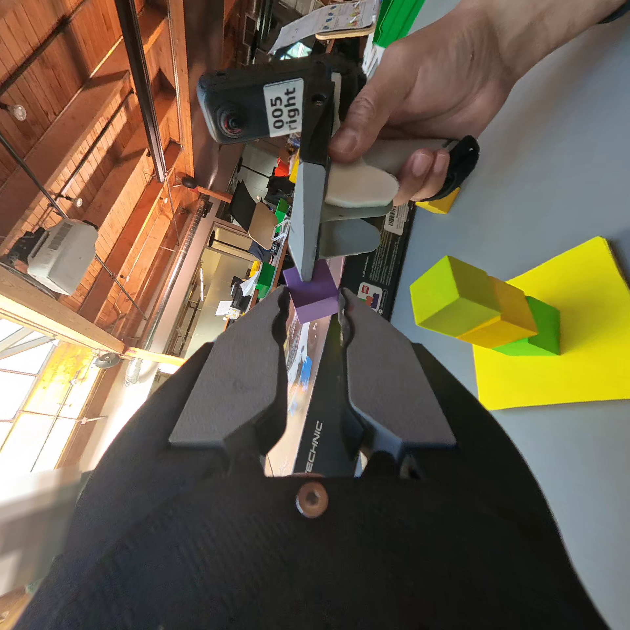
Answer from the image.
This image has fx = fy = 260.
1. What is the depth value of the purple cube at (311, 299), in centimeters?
14.3 centimeters
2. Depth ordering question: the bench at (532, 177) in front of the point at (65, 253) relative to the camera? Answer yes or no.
yes
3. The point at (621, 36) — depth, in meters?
0.158 meters
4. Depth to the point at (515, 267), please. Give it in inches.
7.1 inches
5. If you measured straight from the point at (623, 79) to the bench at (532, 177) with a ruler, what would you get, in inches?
2.2 inches
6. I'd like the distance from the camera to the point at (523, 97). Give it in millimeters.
215 millimeters
